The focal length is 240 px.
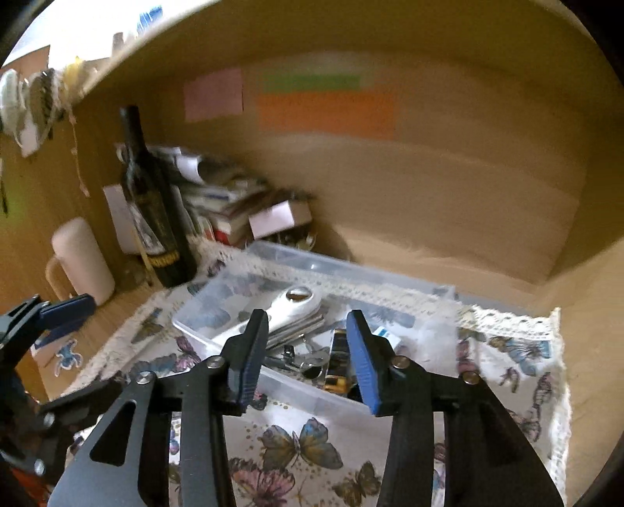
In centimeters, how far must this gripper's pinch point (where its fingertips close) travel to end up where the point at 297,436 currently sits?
13.9

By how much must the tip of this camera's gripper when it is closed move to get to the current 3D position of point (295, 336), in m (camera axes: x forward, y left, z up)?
(0.140, 0.014, -0.053)

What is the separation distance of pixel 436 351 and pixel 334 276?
0.545 feet

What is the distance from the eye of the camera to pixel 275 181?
38.8 cm

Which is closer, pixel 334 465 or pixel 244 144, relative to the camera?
pixel 334 465

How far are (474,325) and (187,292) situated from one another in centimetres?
41.5

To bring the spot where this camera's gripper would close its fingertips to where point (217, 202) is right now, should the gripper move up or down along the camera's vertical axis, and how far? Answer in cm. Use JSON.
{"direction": "up", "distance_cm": 11.4}

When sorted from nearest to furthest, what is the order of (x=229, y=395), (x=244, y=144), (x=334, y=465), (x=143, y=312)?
(x=229, y=395)
(x=334, y=465)
(x=143, y=312)
(x=244, y=144)

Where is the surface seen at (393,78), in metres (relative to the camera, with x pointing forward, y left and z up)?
(0.225, -0.110, 0.227)

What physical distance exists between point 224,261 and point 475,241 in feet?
1.27

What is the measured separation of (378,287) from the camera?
31.2 centimetres

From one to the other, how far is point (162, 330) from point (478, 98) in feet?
1.68

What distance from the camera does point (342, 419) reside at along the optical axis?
18.1cm

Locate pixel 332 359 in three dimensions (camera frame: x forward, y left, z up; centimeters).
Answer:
(23.9, -2.8, -10.7)

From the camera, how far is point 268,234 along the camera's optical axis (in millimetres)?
348

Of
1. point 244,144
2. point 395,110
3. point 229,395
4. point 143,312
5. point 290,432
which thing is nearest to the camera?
point 229,395

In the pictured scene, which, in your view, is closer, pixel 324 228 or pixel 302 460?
pixel 302 460

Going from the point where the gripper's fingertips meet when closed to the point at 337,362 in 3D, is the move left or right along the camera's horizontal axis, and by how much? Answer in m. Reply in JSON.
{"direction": "right", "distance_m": 0.033}

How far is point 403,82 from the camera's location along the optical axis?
0.22 metres

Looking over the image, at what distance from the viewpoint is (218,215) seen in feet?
1.06

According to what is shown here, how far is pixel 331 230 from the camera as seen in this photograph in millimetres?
394

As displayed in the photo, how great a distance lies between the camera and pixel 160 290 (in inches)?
13.83

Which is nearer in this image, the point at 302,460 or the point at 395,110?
the point at 302,460

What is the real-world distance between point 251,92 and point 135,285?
1.280 ft

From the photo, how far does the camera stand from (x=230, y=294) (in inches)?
11.99

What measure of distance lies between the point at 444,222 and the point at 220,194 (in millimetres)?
324

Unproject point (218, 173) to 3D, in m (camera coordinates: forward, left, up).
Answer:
(0.345, 0.138, 0.134)
